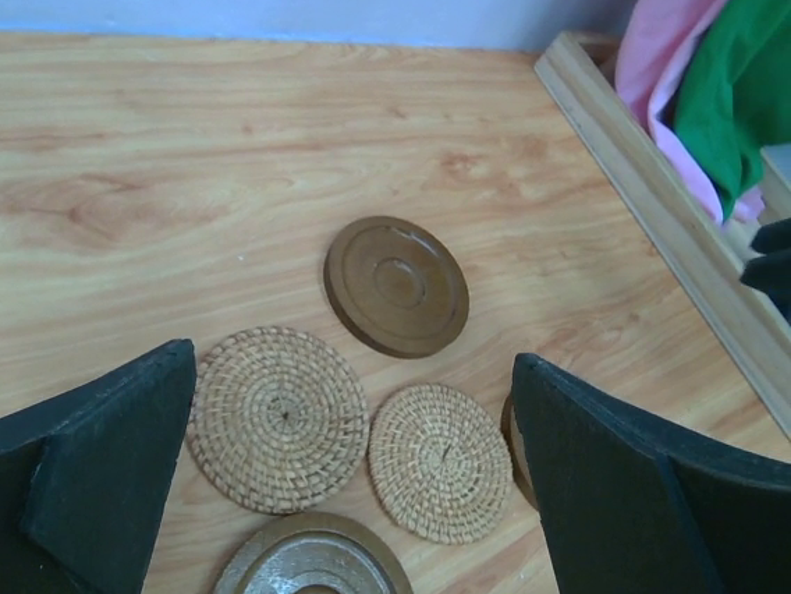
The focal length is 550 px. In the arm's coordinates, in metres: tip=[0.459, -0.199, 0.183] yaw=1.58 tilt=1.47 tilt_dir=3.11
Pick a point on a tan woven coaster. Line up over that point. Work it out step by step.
Tan woven coaster: at (279, 431)
Where the gripper would land: (230, 494)
Gap right in the image: about 0.022 m
Gap up in the image: about 0.037 m
Image right, in the arm's axes = (cos(yaw), sin(yaw)) = (cos(1.58), sin(1.58)) = (-0.009, 1.000)
Image up, in the arm's axes = (-sin(yaw), cos(yaw)) = (-1.000, -0.009)
Move = gap right * image right + gap up * image up = 0.022 * (-0.009, 1.000) + 0.037 * (-1.000, -0.009) = (-0.037, 0.022) m
Goal = tip + move = (0.459, -0.199) + (-0.037, 0.022) = (0.422, -0.177) m
Distance to move = sqrt((-0.037)^2 + 0.022^2) = 0.043 m
Lined up to begin with (within 0.02 m)? 0.043 >= 0.02, so no
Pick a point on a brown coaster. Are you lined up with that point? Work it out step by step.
Brown coaster: at (396, 286)
Where the gripper would land: (230, 494)
Gap right in the image: about 0.093 m
Gap up in the image: about 0.149 m
Image right, in the arm's axes = (cos(yaw), sin(yaw)) = (cos(1.58), sin(1.58)) = (-0.009, 1.000)
Image up, in the arm's axes = (-sin(yaw), cos(yaw)) = (-1.000, -0.009)
Move = gap right * image right + gap up * image up = 0.093 * (-0.009, 1.000) + 0.149 * (-1.000, -0.009) = (-0.150, 0.092) m
Goal = tip + move = (0.459, -0.199) + (-0.150, 0.092) = (0.309, -0.107) m
Distance to move = sqrt((-0.150)^2 + 0.092^2) = 0.176 m
Lined up (within 0.02 m)? 0.176 >= 0.02, so no
